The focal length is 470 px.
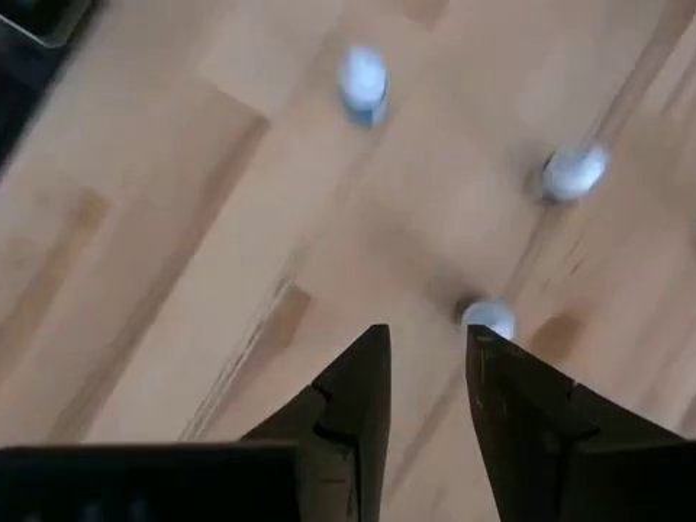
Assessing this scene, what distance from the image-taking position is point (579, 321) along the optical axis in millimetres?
196

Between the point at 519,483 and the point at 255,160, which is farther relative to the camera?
the point at 255,160

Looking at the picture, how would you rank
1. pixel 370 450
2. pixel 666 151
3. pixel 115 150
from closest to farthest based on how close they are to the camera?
pixel 370 450, pixel 666 151, pixel 115 150

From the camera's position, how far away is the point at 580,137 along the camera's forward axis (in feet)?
0.637

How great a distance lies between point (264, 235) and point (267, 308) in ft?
0.104

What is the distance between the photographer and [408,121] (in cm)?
20.2

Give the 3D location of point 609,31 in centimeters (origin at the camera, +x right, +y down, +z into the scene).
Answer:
(11.2, -9.9, 19.2)

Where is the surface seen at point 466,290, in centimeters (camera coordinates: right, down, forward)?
(5.1, 1.3, 20.1)

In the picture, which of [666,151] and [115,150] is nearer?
[666,151]

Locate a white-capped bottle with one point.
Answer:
[489,315]

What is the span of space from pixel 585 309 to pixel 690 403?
0.204 feet

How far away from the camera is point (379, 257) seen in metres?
0.205

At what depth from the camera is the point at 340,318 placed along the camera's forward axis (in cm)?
20.7

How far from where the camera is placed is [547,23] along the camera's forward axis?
0.640 ft

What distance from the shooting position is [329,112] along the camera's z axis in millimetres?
206

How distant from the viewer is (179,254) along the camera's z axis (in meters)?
0.214

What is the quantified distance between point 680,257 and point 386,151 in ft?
0.444

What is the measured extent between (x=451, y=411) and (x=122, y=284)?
15.6 centimetres
